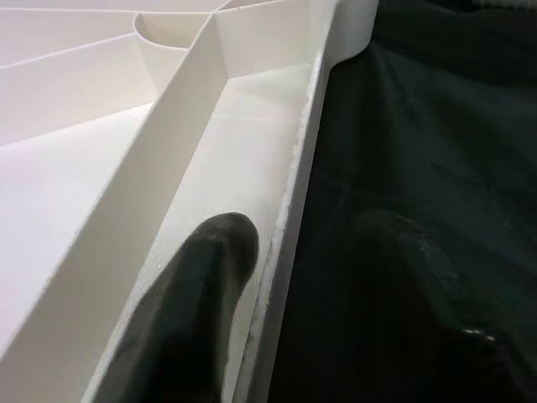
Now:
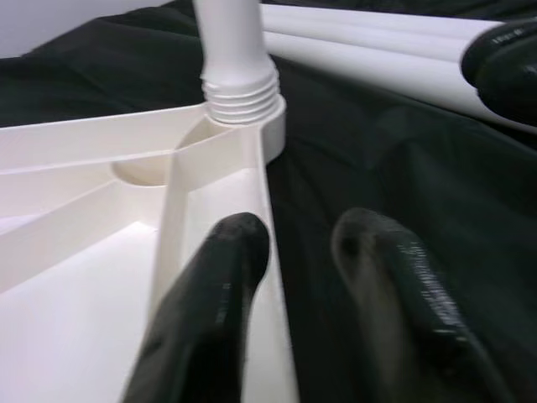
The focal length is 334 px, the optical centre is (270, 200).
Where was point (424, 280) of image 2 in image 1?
on the gripper
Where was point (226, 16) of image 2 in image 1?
out of view
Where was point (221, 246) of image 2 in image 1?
on the gripper
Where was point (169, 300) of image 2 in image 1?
on the gripper
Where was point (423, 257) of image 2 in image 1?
on the gripper
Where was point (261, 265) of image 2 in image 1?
on the gripper
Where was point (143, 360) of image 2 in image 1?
on the gripper
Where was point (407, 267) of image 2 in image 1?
on the gripper
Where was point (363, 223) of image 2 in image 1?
on the gripper
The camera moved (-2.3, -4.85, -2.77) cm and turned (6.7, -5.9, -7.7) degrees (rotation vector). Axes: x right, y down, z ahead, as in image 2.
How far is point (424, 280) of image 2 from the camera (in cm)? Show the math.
Same point in image 1: it moves with the camera, so can't triangulate
Estimated depth: about 6.2 cm
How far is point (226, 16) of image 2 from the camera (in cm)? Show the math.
Same point in image 1: out of view, so can't triangulate
Estimated depth: about 19.6 cm
